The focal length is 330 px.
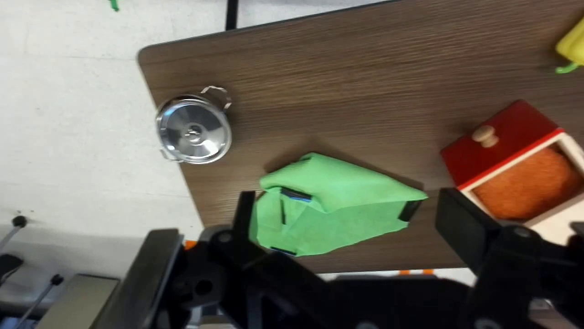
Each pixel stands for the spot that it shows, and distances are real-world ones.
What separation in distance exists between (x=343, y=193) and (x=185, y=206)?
120.9 centimetres

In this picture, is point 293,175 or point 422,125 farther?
point 293,175

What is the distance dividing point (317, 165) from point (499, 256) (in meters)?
0.403

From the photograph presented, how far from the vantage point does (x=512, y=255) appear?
10.2 cm

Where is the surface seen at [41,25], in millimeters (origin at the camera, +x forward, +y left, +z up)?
(1187, 893, 496)

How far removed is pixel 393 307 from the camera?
8.6cm

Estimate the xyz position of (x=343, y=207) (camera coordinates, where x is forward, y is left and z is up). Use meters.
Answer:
(0.553, -0.082, -0.069)

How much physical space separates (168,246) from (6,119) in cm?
177.7

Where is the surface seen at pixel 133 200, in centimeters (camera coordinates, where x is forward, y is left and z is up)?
(159.3, 75.9, -16.5)

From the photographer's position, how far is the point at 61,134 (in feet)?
4.686

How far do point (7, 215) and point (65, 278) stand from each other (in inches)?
19.77

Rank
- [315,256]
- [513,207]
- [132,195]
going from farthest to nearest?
[132,195] > [315,256] > [513,207]

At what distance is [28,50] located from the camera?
1.241 m

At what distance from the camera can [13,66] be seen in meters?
1.281

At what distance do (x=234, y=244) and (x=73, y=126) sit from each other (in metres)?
1.586

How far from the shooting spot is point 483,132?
413 millimetres

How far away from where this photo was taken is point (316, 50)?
42.6 centimetres

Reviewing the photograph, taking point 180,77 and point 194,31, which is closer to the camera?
point 180,77

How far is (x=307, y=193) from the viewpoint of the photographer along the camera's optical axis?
0.530 m

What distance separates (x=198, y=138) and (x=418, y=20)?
0.319m

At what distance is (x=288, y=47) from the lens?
428mm

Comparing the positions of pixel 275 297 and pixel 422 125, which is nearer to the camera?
pixel 275 297

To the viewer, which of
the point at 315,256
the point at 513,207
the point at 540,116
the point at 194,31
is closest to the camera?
the point at 540,116
